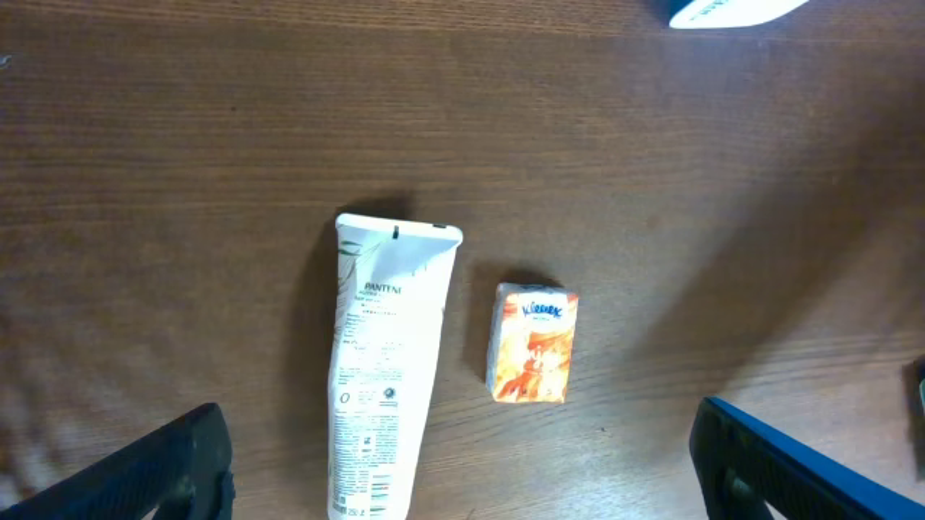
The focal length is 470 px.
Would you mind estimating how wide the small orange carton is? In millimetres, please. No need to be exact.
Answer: 54
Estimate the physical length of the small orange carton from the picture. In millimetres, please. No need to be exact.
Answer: 77
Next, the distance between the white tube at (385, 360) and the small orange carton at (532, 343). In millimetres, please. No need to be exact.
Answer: 94
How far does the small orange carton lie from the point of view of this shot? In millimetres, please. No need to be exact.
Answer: 301
